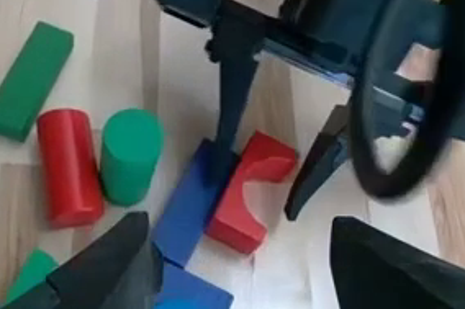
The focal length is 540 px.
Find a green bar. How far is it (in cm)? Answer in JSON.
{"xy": [28, 80], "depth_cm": 30.8}
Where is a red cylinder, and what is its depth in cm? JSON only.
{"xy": [67, 167], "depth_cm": 27.6}
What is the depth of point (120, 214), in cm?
29.9
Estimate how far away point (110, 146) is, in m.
0.251
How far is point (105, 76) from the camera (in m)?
0.336
